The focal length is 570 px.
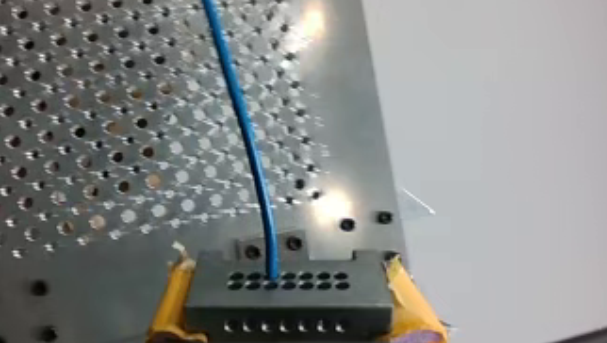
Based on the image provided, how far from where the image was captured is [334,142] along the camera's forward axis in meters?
0.413

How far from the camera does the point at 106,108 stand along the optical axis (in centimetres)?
37.4

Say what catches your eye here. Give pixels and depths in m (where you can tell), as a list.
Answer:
- blue cable (242, 119)
- dark grey connector (289, 291): 0.110 m

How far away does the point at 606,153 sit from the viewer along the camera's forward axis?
19.92 inches

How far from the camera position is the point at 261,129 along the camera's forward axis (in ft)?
1.313

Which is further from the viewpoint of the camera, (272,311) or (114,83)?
(114,83)

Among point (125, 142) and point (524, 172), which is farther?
point (524, 172)

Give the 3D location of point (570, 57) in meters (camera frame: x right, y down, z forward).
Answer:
(0.225, -0.096, 0.499)

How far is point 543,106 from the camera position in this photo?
0.490 meters

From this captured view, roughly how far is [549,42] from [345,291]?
45.0 centimetres

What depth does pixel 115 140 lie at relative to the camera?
0.374 meters

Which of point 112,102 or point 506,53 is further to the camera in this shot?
point 506,53

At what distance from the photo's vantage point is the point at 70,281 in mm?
362

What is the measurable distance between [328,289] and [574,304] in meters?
0.454

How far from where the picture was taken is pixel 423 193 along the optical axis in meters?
0.451

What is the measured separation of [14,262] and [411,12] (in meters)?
0.343

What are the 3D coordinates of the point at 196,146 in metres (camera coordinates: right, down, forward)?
(-0.073, -0.017, 0.388)

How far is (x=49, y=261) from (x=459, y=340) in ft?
1.045
